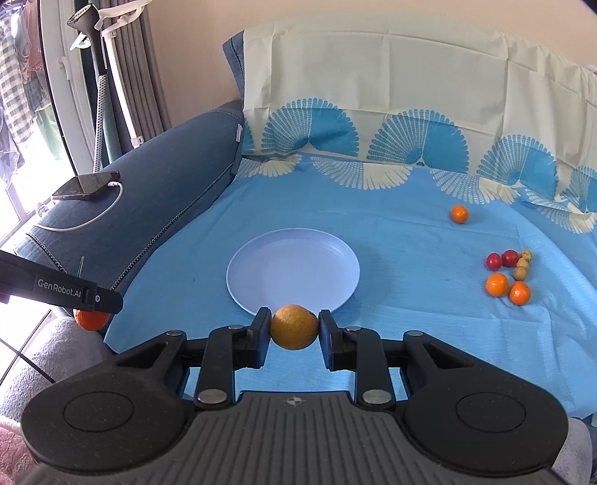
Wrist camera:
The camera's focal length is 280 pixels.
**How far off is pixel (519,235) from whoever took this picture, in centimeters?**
I'd say 43.8 centimeters.

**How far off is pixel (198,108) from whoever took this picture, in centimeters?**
I'd say 95.0 centimeters.

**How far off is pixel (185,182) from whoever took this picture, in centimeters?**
I'd say 53.6 centimeters.

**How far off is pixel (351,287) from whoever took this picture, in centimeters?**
I'd say 37.8 centimeters.

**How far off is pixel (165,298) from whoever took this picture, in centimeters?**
I'd say 39.9 centimeters.

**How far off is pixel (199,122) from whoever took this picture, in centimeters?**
I'd say 64.9 centimeters.

